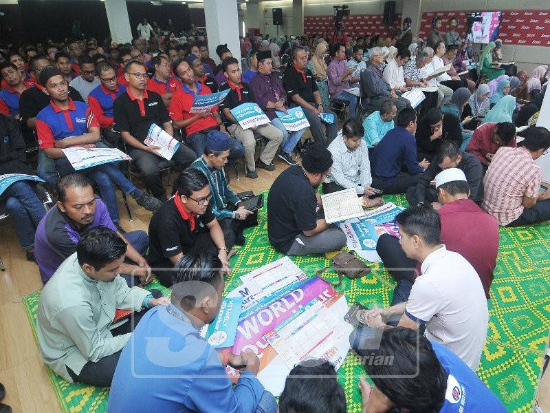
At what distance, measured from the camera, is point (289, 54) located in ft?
32.2

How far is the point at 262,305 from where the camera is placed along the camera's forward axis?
2.45 meters

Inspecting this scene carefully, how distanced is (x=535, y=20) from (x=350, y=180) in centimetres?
1036

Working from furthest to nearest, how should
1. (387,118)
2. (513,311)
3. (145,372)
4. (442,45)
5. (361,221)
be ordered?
(442,45) → (387,118) → (361,221) → (513,311) → (145,372)

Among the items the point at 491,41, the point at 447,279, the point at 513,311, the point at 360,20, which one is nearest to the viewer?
the point at 447,279

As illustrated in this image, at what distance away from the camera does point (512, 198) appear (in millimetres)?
3162

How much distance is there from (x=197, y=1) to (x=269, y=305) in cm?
1895

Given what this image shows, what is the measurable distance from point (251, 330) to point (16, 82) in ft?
14.2

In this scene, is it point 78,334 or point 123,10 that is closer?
point 78,334

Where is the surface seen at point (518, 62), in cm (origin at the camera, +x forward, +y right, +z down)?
(1050, 755, -445)

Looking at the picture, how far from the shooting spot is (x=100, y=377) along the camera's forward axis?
73.3 inches

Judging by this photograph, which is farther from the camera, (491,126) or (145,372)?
(491,126)

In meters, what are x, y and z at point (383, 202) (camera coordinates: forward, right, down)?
(3.77, 1.21, -0.05)

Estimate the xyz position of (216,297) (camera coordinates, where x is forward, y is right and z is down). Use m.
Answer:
(1.50, -0.26, 0.40)

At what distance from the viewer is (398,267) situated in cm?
258

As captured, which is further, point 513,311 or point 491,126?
point 491,126

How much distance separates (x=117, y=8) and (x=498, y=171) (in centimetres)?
1191

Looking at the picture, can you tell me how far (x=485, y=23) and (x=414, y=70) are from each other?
20.1 ft

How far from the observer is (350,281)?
8.98 ft

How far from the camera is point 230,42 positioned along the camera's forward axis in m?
6.21

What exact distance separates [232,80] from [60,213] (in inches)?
123

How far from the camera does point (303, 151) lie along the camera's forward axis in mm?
5336

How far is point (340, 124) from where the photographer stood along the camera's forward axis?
22.1 feet
